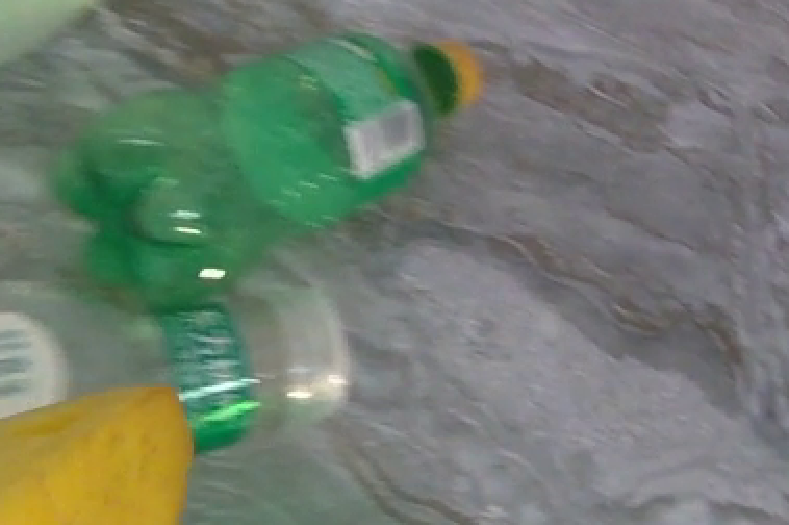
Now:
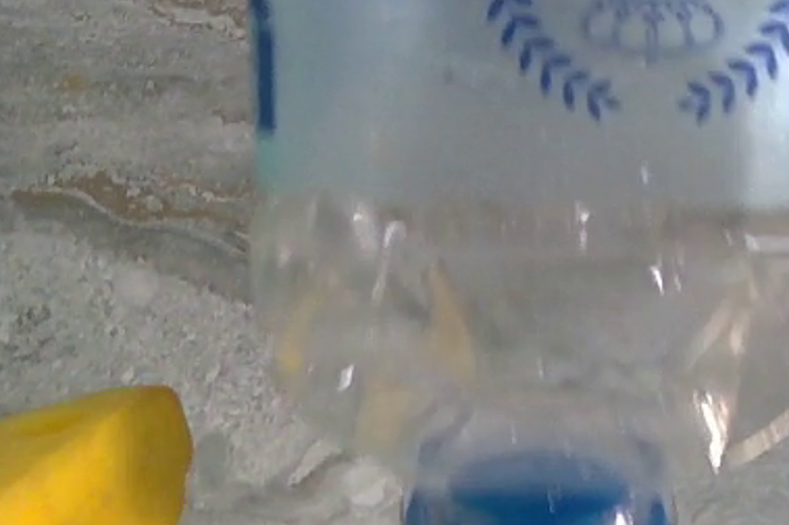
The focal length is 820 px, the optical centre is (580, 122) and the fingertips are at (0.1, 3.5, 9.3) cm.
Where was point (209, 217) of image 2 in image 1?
[595, 285]
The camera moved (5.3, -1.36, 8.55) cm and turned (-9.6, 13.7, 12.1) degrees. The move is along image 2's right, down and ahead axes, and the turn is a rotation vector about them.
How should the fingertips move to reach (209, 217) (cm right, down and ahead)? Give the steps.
Match in image 1: (595, 285)
Lens distortion: small
With the camera's turn undone = (595, 285) rotated by (9.6, -13.7, -12.1) degrees = (418, 162)
Shift in x = 418 - 209 = 209 px
Pixels from centre = 418 - 580 = -162 px
Depth = (focal length * move right - pixels from centre * move ahead) / shift = (820 * 5.3 - (-162) * 8.55) / 209 = (4346 - (-1385.1)) / 209 = 5731.1 / 209 = 27.4 cm
Right of the camera ~ -12.6 cm
Down from the camera ~ 3.2 cm
Offset = (right, down, depth) - fingertips = (-12.6, 3.2, 27.4) - (0.1, 3.5, 9.3) = (-12.7, -0.3, 18.1) cm
Between the fingers? no
